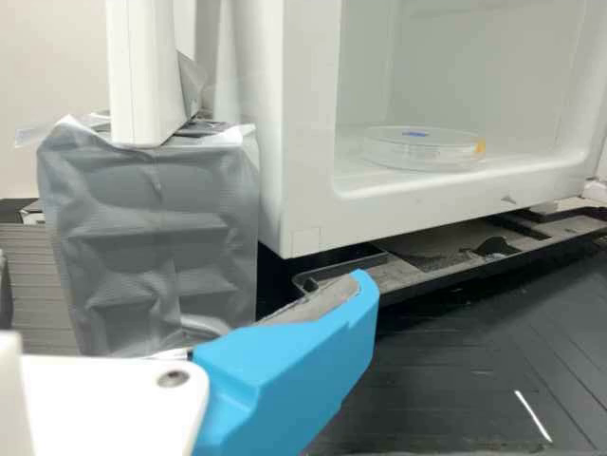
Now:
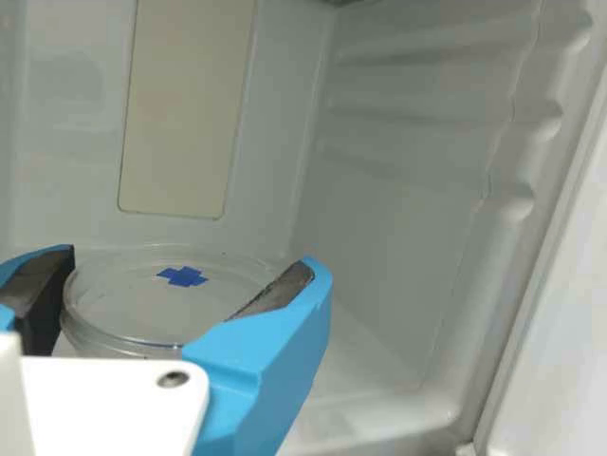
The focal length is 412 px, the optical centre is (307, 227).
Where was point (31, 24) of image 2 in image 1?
out of view
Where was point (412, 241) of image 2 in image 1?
[533, 48]
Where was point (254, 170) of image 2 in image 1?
[364, 40]
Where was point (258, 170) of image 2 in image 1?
[366, 40]
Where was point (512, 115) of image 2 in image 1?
out of view
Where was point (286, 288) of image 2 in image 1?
on the gripper
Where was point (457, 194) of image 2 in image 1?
out of view
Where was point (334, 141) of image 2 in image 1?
out of view
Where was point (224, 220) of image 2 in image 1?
[345, 89]
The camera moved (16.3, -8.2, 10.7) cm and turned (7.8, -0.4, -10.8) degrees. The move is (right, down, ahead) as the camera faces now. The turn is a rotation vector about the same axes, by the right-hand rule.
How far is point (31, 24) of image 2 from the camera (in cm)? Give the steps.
In image 1: out of view, so can't triangulate
Estimated depth ~ 31.9 cm
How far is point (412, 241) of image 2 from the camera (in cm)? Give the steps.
In image 1: (533, 48)
Lens distortion: small
Corrected for the turn = (533, 48) rotated by (-7.8, 0.4, 10.8) degrees = (551, 154)
Disparity in x = 551 - 412 = 139 px
Pixels from centre = 551 - 307 = 244 px
Depth = (focal length * move right - pixels from centre * move ahead) / disparity = (412 * 16.3 - 244 * 10.7) / 139 = (6715.6 - 2610.8) / 139 = 4104.8 / 139 = 29.5 cm
